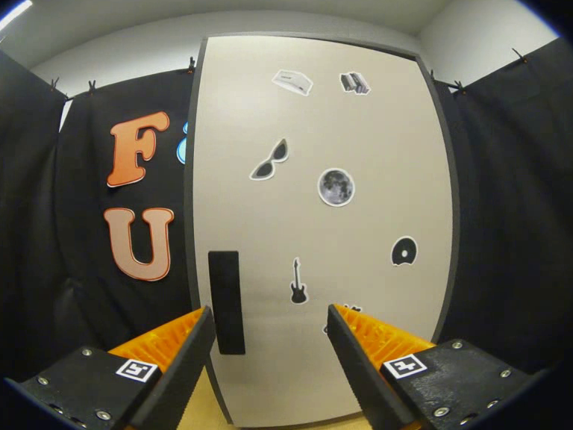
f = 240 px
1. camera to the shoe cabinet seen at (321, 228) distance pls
11.2 in
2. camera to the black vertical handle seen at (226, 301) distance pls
10.9 in
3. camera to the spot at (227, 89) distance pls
10.9 in
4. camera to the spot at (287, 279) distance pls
11.1 in
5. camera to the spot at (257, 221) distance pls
11.1 in
